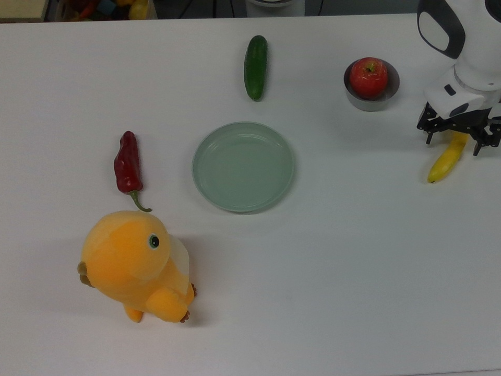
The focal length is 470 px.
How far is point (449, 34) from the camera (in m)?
0.685
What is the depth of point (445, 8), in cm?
68.3
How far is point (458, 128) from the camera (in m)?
0.863
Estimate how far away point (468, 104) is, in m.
0.740
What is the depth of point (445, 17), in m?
0.683
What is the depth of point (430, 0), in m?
0.698
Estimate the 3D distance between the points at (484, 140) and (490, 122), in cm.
4.5
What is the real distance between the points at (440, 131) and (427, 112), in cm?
5.2
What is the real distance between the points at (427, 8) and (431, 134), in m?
0.272
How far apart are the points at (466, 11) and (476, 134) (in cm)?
26.0
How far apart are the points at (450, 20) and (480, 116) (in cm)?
18.5
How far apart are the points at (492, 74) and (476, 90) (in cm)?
3.8
